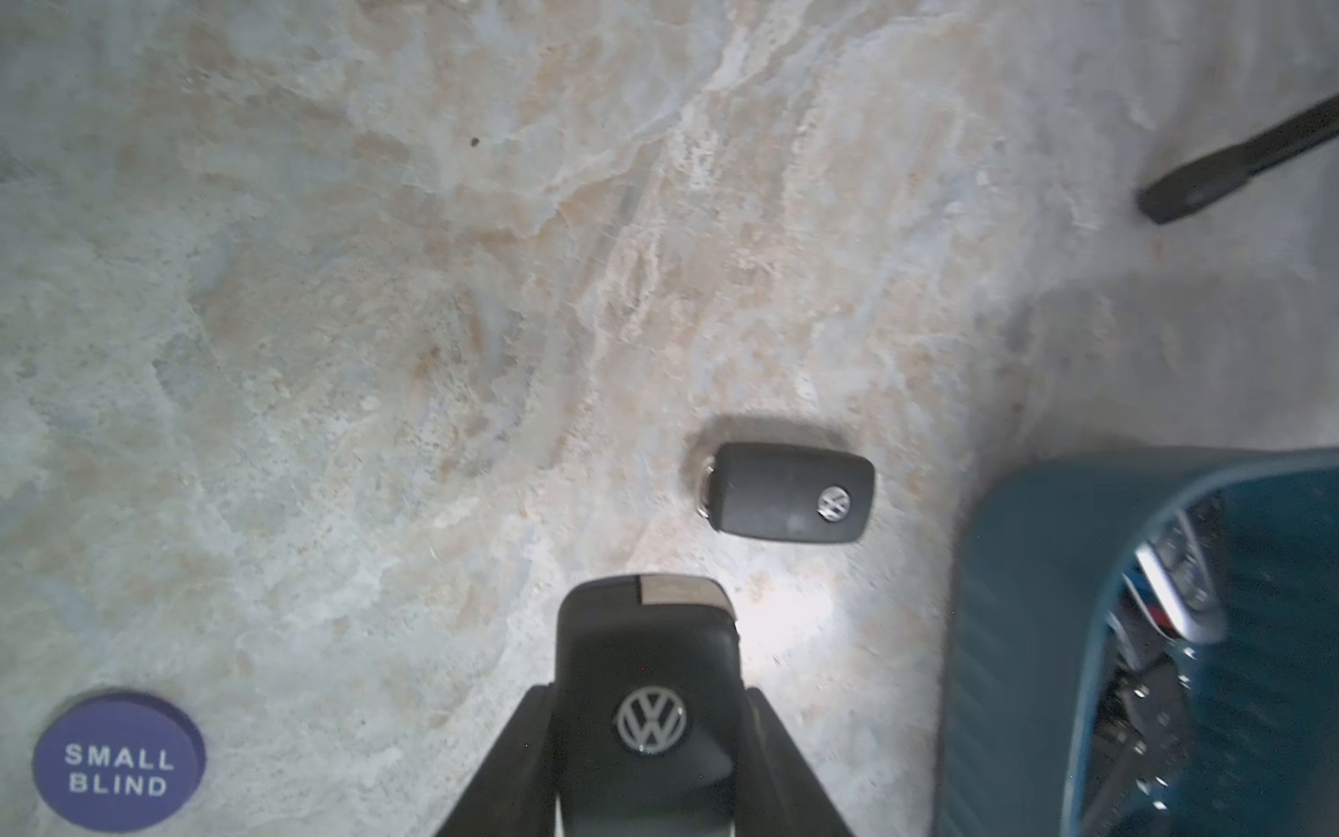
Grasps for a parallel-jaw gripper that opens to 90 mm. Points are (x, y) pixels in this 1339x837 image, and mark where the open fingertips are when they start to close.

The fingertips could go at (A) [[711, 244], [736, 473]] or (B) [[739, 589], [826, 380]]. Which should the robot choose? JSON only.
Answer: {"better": "B", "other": "finger_hits_object"}

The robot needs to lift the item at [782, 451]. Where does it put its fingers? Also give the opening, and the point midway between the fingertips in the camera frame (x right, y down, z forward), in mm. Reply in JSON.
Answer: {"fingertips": [[774, 560], [791, 411]], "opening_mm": 56, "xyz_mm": [50, 19, 180]}

